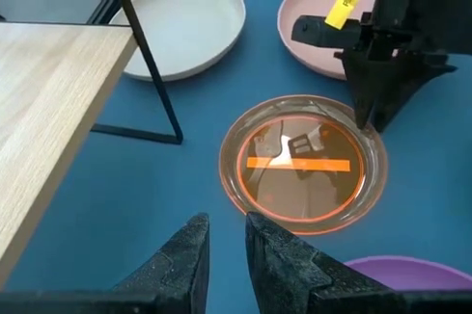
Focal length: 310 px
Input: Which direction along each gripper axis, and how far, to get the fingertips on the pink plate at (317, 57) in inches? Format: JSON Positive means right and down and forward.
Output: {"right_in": 5.0, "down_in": -2.5, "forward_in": 11.8}
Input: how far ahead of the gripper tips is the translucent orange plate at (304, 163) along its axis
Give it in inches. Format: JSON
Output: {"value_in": 8.0}
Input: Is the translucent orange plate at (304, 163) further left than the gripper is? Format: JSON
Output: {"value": false}
